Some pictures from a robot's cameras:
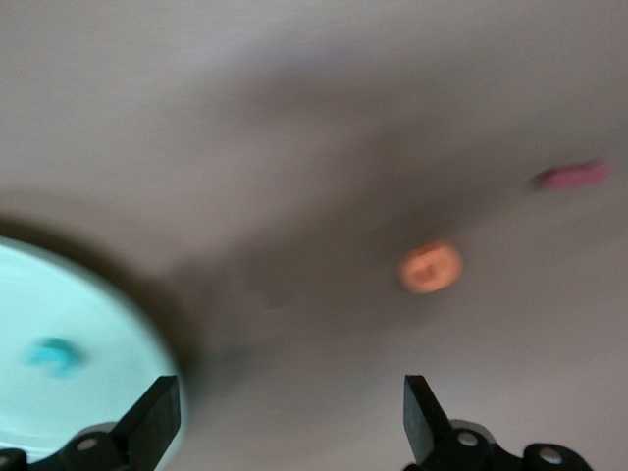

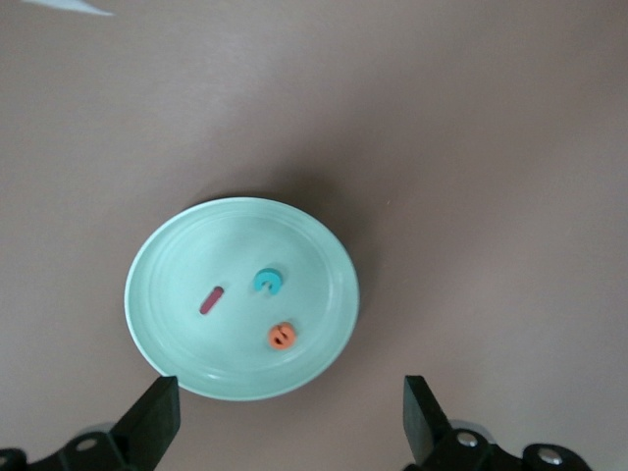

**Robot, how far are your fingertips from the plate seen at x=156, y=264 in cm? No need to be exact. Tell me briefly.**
Distance is 20 centimeters.

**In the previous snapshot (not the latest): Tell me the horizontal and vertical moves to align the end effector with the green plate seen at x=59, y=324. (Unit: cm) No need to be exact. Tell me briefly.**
Go 13 centimeters to the left and 1 centimeter up.

